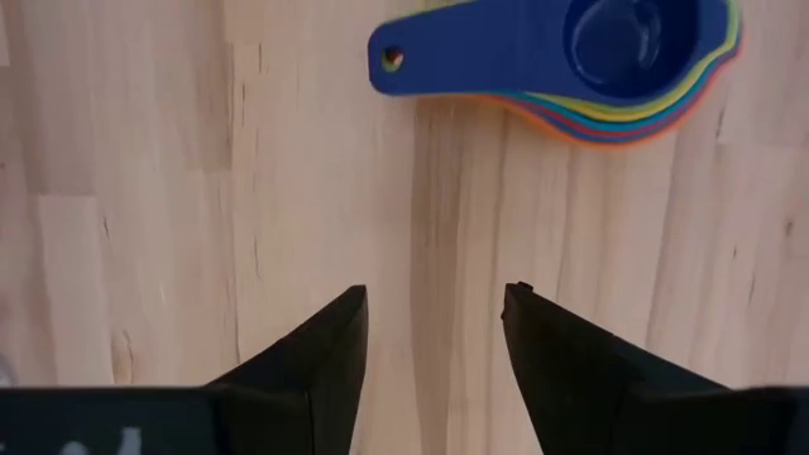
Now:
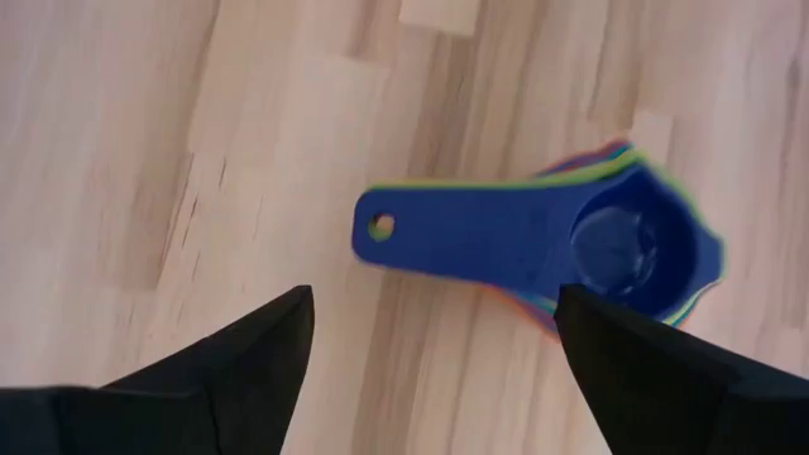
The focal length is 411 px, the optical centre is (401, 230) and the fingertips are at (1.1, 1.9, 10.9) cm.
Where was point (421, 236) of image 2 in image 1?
[429, 61]
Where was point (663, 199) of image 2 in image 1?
out of view
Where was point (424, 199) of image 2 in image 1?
[425, 25]
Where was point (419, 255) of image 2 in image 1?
[430, 78]
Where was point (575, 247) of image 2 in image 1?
[578, 40]
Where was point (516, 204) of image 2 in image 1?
[507, 12]
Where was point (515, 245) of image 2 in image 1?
[510, 51]
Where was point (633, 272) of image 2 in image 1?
[639, 56]
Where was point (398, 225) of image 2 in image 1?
[407, 55]
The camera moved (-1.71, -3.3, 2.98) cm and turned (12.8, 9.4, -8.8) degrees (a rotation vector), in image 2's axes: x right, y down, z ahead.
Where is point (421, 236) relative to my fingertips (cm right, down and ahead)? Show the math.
Match in image 1: (429, 61)
Lens distortion: small
With the camera's turn undone = (429, 61) rotated by (-12.8, -9.4, 8.8) degrees = (379, 162)
Parallax in y = 162 - 236 = -74 px
Pixels from centre = 162 - 230 = -68 px
Depth = (focal length · move down - pixels from centre · move ahead) / parallax = (411 · (-3.3) - (-68) · 2.98) / (-74) = (-1356.3 - (-202.64)) / (-74) = -1153.66 / (-74) = 15.6 cm
Right of the camera = (x - centre x) · depth / focal length = (421 - 401) · 15.6 / 411 = 0.8 cm
Down from the camera = (y - centre y) · depth / focal length = (236 - 230) · 15.6 / 411 = 0.2 cm
From the fingertips = (right, down, depth) - fingertips = (0.8, 0.2, 15.6) - (1.1, 1.9, 10.9) = (-0.3, -1.7, 4.7) cm
Is that point where the fingertips would close? no
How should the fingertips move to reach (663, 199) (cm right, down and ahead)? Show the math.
Match in image 1: out of view, so can't triangulate
Estimated depth ≈ 15.0 cm
Right of the camera ≈ 9.7 cm
Down from the camera ≈ -1.2 cm
From the fingertips = (right, down, depth) - fingertips = (9.7, -1.2, 15.0) - (1.1, 1.9, 10.9) = (8.6, -3.1, 4.1) cm
Is that point where the fingertips would close? no
